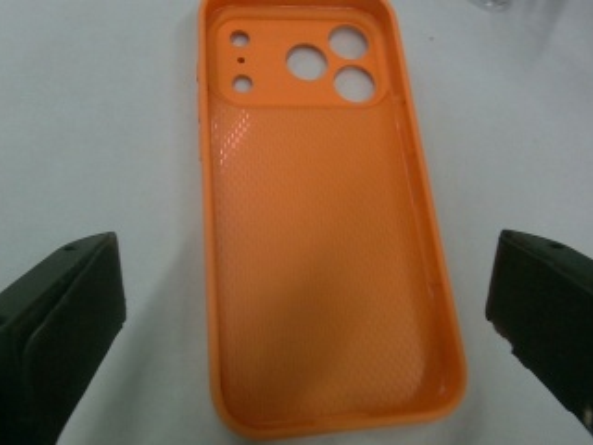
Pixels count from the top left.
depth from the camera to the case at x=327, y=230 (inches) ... 5
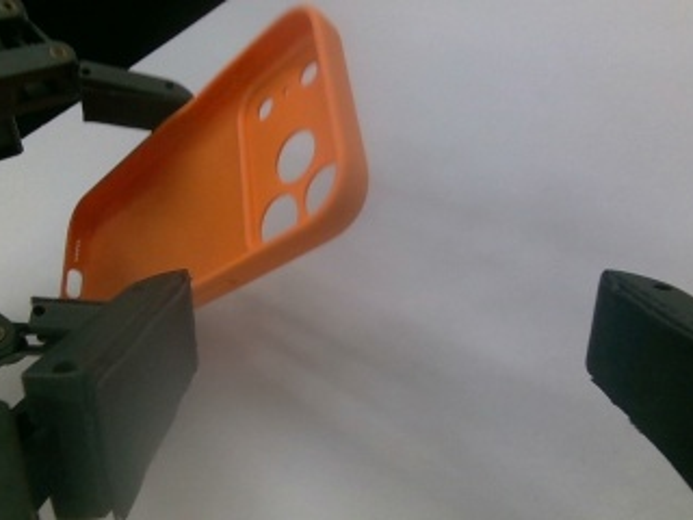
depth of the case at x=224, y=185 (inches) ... 6
